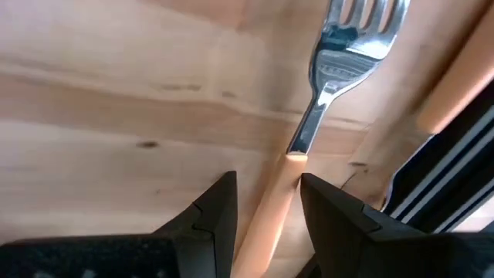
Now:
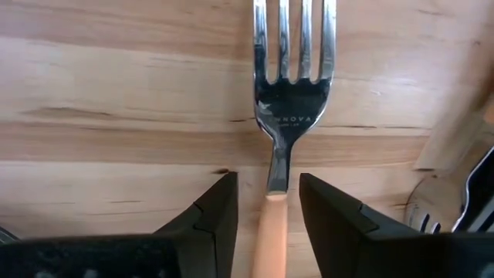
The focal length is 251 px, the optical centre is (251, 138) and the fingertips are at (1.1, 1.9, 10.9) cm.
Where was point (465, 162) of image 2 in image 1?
[392, 161]
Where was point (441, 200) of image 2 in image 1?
[368, 193]
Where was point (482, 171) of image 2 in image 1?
[405, 170]
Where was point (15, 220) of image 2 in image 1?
out of view
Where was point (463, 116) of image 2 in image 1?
[399, 116]
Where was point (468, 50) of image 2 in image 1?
[416, 53]
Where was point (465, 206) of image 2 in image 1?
[387, 200]
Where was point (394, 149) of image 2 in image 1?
[336, 141]
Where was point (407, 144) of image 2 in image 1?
[348, 137]
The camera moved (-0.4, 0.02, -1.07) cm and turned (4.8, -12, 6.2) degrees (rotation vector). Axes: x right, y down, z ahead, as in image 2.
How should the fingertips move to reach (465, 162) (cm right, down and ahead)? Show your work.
Match in image 1: (392, 161)
Lens distortion: small
Corrected for the turn = (392, 161) rotated by (-4.8, 12, -6.2) degrees = (477, 167)
Parallax in x = 477 - 465 = 12 px
Pixels from centre = 477 - 251 = 226 px
Depth = (focal length * move right - pixels from centre * move ahead) / parallax = (251 * (-0.4) - 226 * (-1.07)) / 12 = (-100.4 - (-241.82)) / 12 = 141.42 / 12 = 11.8 cm
Right of the camera = (x - centre x) * depth / focal length = (465 - 251) * 11.8 / 251 = 10.1 cm
Down from the camera = (y - centre y) * depth / focal length = (162 - 138) * 11.8 / 251 = 1.1 cm
Offset = (right, down, depth) - fingertips = (10.1, 1.1, 11.8) - (1.1, 1.9, 10.9) = (9.0, -0.8, 0.9) cm
Between the fingers? no
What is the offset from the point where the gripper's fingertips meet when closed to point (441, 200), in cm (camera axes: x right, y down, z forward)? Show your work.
Match in image 1: (368, 193)
Lens distortion: small, but there's too little parallax to triangulate reliably
Estimated depth ≈ 12.6 cm
Right of the camera = (x - centre x) * depth / focal length = (441 - 251) * 12.6 / 251 = 9.5 cm
Down from the camera = (y - centre y) * depth / focal length = (200 - 138) * 12.6 / 251 = 3.1 cm
Offset = (right, down, depth) - fingertips = (9.5, 3.1, 12.6) - (1.1, 1.9, 10.9) = (8.4, 1.2, 1.7) cm
Between the fingers? no
